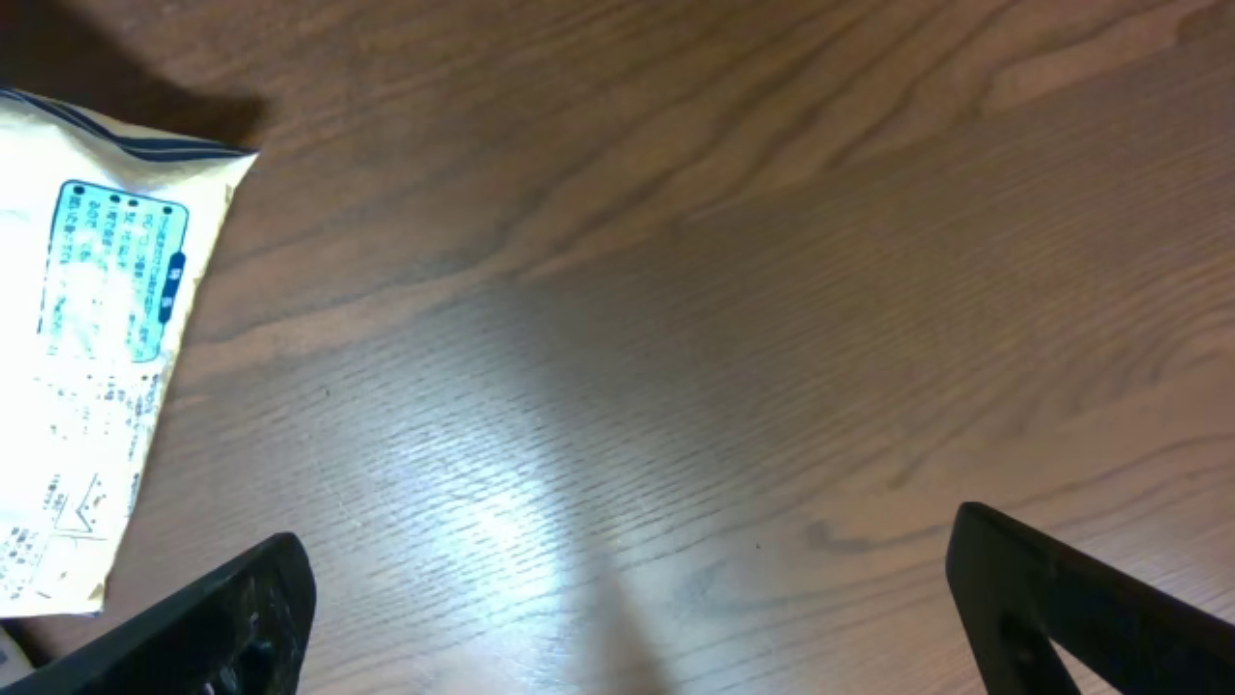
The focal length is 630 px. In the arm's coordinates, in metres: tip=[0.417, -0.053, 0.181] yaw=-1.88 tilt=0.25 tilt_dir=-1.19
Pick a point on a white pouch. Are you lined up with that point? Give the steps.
White pouch: at (118, 190)
Spot straight below the gripper: (532, 311)
Gap right in the image ~ -0.131 m
Gap up in the image ~ 0.054 m
Image right, in the arm's axes = (cos(yaw), sin(yaw)) = (cos(-1.88), sin(-1.88)) = (-0.304, -0.953)
Image up, in the arm's axes = (-sin(yaw), cos(yaw)) = (0.953, -0.304)
Move = gap right * image right + gap up * image up = -0.131 * (-0.304, -0.953) + 0.054 * (0.953, -0.304) = (0.091, 0.108) m
New position = tip + move = (0.417, -0.053) + (0.091, 0.108) = (0.508, 0.055) m
Distance to move = sqrt(0.091**2 + 0.108**2) = 0.141 m
Lined up (within 0.02 m)? 0.141 >= 0.02, so no
